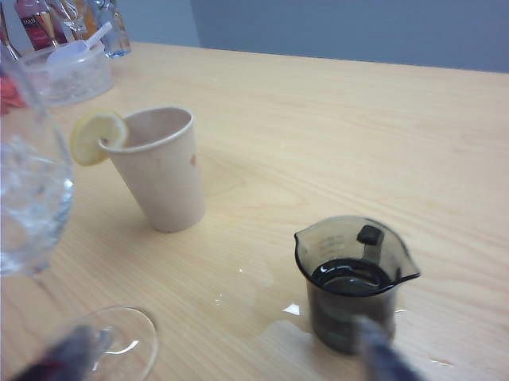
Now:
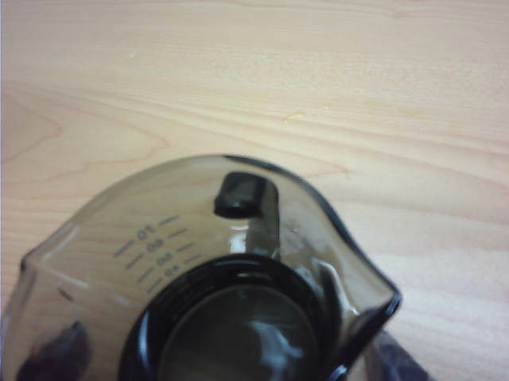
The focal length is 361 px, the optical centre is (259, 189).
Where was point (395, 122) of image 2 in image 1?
[440, 215]
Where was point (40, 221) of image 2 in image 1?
[240, 228]
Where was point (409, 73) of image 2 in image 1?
[455, 189]
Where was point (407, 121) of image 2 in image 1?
[447, 215]
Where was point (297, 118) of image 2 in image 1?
[383, 202]
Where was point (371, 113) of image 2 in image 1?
[427, 207]
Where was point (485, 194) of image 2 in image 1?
[480, 259]
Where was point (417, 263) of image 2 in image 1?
[436, 283]
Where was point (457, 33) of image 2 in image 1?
[492, 170]
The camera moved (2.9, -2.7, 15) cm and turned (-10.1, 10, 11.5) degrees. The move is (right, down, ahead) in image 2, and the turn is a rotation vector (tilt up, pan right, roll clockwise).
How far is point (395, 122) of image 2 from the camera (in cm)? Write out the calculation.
Match in image 1: (440, 215)
Lens distortion: small
With the camera's turn undone = (440, 215) rotated by (10.1, -10, -11.5) degrees = (364, 123)
Parallax in x = 364 - 395 = -31 px
Pixels from centre = 364 - 259 = 105 px
Depth = (focal length * move right - pixels from centre * move ahead) / parallax = (361 * 2.9 - 105 * 15) / (-31) = (1046.9 - 1575) / (-31) = -528.1 / (-31) = 17.0 cm
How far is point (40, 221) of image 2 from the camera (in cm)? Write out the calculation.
Match in image 1: (240, 228)
Lens distortion: small
With the camera's turn undone = (240, 228) rotated by (10.1, -10, -11.5) degrees = (178, 174)
Parallax in x = 178 - 40 = 138 px
Pixels from centre = 178 - 259 = -81 px
Depth = (focal length * move right - pixels from centre * move ahead) / parallax = (361 * 2.9 - (-81) * 15) / 138 = (1046.9 - (-1215)) / 138 = 2261.9 / 138 = 16.4 cm
